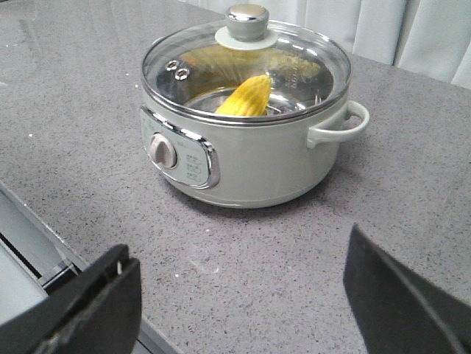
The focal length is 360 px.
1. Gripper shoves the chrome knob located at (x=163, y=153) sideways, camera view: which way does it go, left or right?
Left
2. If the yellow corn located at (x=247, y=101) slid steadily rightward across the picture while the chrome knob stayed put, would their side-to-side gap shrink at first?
No
